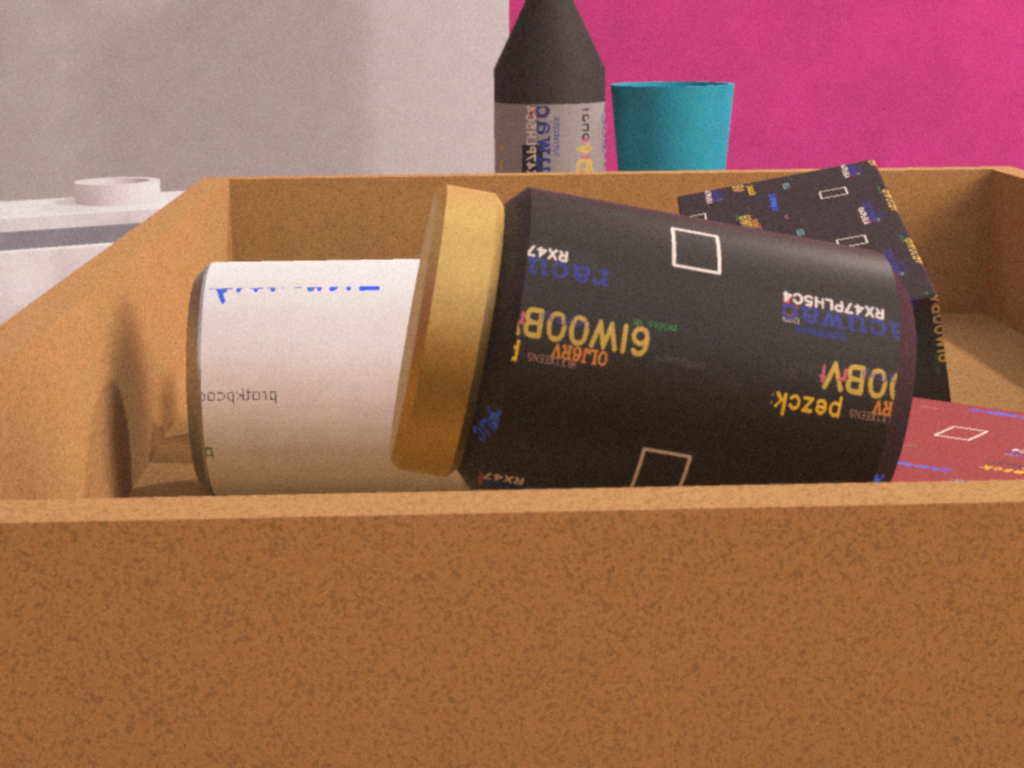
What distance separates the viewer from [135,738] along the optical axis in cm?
28.9

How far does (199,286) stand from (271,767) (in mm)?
269

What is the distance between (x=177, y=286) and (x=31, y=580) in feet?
1.329

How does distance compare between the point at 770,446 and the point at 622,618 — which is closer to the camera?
the point at 622,618

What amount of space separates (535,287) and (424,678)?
0.339ft

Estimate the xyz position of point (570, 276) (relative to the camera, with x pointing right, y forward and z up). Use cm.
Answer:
(1.2, 36.6, 2.2)

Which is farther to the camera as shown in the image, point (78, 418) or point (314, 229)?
point (314, 229)

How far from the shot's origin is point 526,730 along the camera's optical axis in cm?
29.2

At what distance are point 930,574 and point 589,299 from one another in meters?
0.104

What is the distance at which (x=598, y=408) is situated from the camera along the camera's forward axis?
36.6cm

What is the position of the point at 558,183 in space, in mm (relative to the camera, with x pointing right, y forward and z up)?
(23, 860, 98)

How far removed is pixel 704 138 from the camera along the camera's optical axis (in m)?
0.940

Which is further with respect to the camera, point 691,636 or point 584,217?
point 584,217

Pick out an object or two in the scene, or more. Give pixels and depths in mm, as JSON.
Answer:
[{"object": "jar", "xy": [646, 351], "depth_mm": 365}]

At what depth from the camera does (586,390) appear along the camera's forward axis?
36.4 centimetres

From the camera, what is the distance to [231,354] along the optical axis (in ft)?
1.718

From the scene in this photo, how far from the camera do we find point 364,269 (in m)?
0.545

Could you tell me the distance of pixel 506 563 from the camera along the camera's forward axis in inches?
11.24
